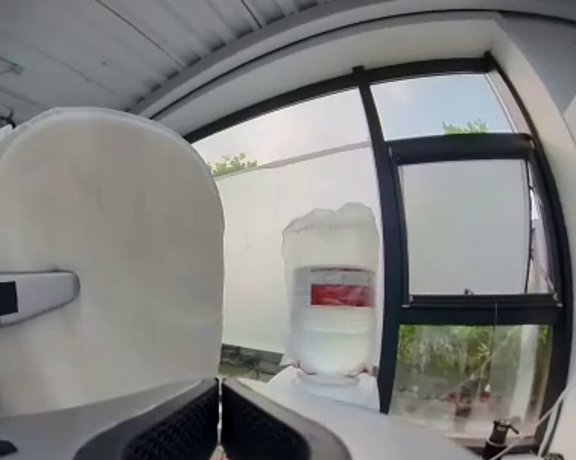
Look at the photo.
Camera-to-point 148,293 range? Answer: 182 millimetres.
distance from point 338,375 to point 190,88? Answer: 2065 millimetres.
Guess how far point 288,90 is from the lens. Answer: 1652 millimetres.
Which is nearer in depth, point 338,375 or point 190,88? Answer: Point 338,375.
